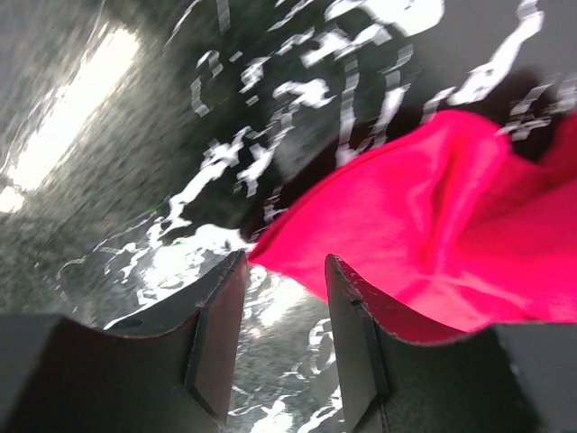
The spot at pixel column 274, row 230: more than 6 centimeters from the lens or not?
Yes.
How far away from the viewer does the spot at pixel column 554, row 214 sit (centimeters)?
16.0 centimeters.
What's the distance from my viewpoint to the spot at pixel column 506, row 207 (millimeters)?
180 millimeters.
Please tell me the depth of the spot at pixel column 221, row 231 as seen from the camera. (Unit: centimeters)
16.4 centimeters.
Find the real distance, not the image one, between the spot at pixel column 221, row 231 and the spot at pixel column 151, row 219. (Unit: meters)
0.031 meters.
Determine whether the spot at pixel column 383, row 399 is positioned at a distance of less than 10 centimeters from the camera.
Yes.
